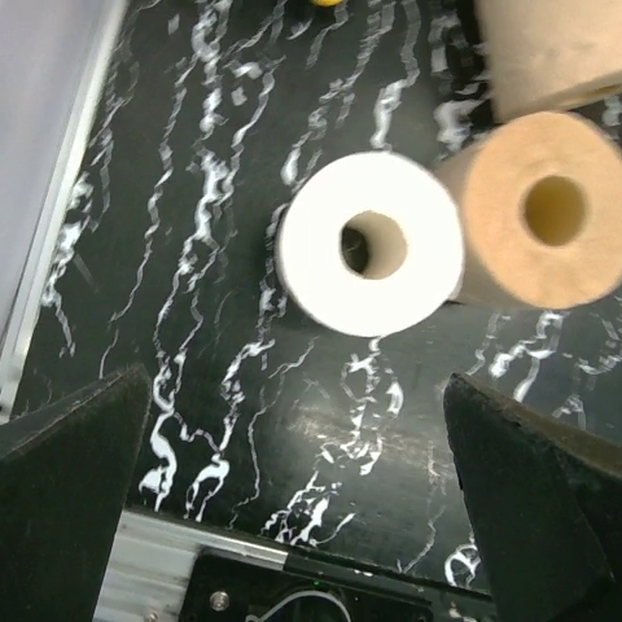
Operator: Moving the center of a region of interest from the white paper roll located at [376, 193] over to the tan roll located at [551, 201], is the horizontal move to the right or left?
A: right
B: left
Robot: A
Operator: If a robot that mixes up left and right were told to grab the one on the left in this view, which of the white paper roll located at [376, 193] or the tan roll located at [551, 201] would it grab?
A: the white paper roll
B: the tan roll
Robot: B
